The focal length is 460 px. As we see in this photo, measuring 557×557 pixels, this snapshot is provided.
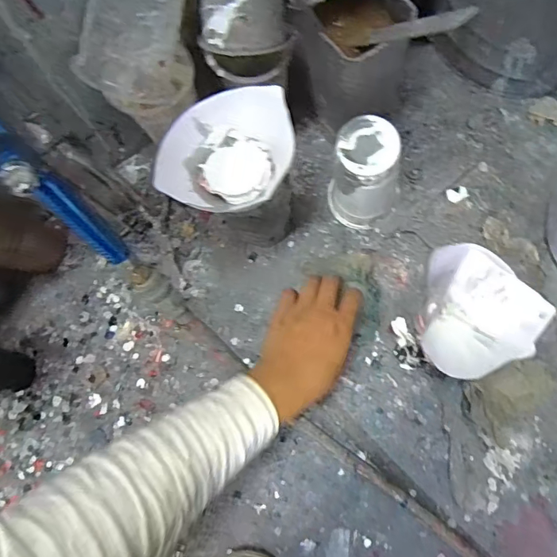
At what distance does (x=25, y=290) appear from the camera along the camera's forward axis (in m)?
0.624

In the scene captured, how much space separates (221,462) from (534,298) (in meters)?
0.322

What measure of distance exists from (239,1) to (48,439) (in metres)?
0.527

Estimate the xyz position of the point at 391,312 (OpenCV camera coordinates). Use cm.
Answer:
(14.3, 4.2, 56.9)

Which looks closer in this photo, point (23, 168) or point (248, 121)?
point (23, 168)

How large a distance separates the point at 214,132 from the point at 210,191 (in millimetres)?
60

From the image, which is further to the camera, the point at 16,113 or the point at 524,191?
the point at 524,191

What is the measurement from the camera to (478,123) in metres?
0.584

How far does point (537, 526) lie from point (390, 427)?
0.637 feet

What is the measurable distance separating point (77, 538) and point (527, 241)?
1.807 ft

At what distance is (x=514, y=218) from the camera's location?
1.848ft

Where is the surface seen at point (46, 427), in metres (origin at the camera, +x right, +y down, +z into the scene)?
(-0.275, 0.178, 0.585)

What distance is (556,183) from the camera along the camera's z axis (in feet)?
1.854

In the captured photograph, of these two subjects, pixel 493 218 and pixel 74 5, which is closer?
pixel 74 5

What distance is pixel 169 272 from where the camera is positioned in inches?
23.38

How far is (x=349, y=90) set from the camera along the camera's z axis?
1.610ft

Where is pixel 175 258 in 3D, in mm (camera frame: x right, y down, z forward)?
(-127, -26, 591)

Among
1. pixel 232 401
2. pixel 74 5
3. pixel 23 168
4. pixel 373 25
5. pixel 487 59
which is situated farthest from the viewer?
pixel 487 59

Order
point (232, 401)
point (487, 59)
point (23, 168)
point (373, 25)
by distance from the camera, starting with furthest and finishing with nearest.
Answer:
point (487, 59)
point (373, 25)
point (232, 401)
point (23, 168)

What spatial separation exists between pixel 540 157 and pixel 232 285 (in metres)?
0.438

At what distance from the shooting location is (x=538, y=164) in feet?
1.892

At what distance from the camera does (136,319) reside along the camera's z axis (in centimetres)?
59.0

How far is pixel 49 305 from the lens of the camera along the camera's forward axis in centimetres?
61.1
